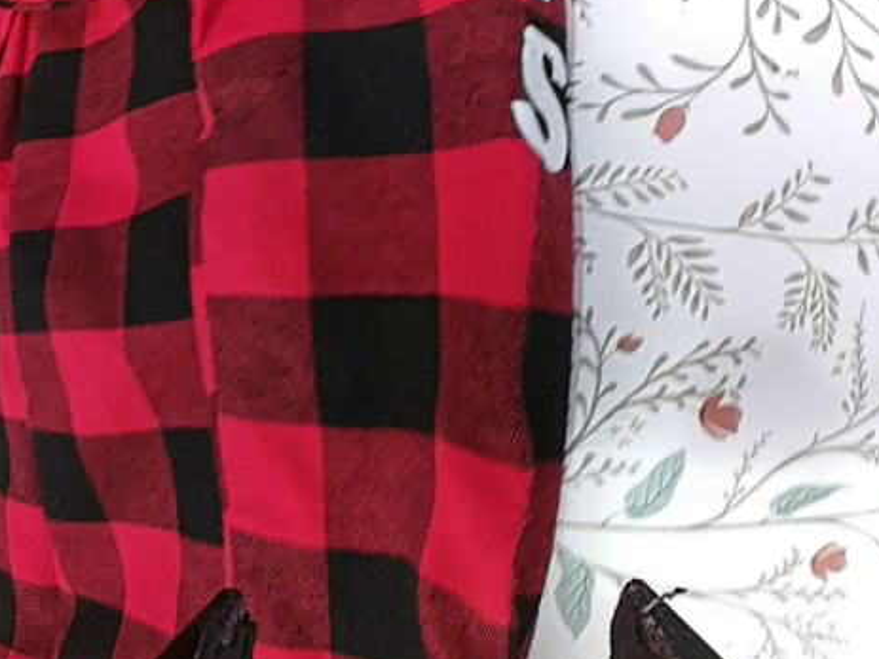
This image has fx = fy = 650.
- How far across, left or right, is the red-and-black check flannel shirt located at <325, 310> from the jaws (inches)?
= 1.1 to the left
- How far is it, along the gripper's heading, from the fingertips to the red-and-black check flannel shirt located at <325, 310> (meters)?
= 0.098
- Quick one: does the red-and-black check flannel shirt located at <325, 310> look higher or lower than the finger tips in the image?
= higher
